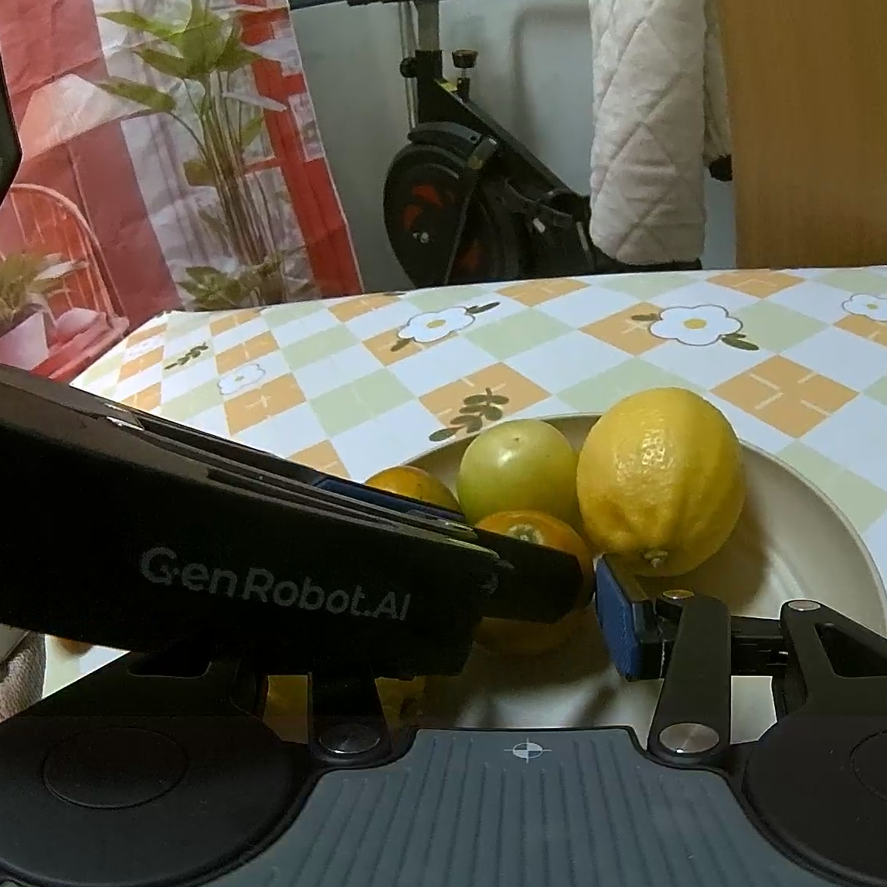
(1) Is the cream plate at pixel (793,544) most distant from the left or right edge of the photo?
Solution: left
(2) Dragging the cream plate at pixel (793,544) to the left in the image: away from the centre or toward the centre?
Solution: toward the centre
